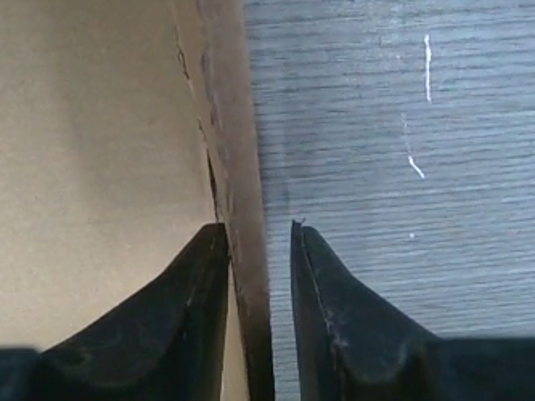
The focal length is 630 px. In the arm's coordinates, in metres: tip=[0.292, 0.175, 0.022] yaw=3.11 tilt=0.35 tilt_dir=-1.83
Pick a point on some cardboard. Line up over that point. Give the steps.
Cardboard: pixel (7, 119)
Where the gripper would land: (253, 217)
Offset right in the picture ≈ -0.054 m
Offset up in the picture ≈ 0.028 m
Picture right, in the arm's axes = (cos(yaw), sin(yaw)) = (cos(3.11), sin(3.11)) = (-1.000, 0.032)
Picture up, in the arm's axes = (-sin(yaw), cos(yaw)) = (-0.032, -1.000)
Move = offset right × picture right + offset up × picture up = -0.054 × (-1.000, 0.032) + 0.028 × (-0.032, -1.000) = (0.053, -0.030) m
New position = tip + move = (0.292, 0.175) + (0.053, -0.030) = (0.345, 0.145) m
Distance to move = √(0.053² + (-0.030)²) = 0.061 m
Lined up to begin with (within 0.02 m)? 0.061 ≥ 0.02, so no
